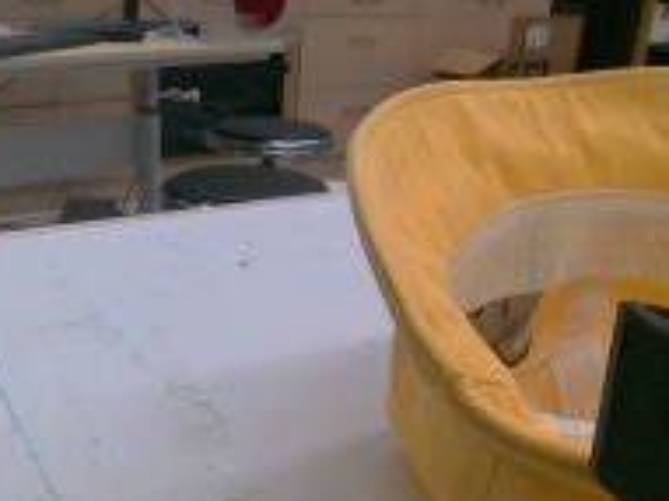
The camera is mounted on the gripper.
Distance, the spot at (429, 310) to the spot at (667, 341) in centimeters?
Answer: 5.5 centimeters
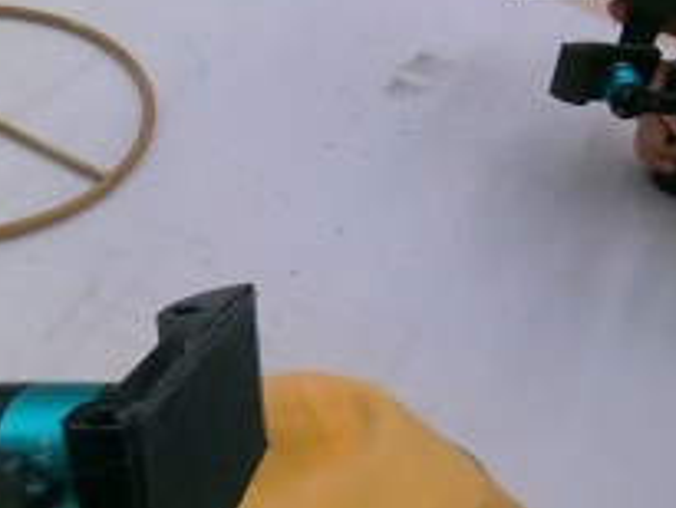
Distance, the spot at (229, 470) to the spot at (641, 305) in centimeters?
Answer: 27.5 centimeters
